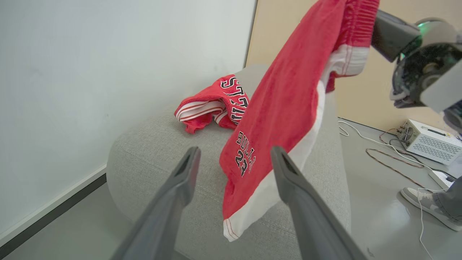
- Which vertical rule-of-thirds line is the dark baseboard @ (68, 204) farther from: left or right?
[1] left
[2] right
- 2
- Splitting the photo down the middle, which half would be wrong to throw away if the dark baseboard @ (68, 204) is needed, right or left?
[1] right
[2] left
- 2
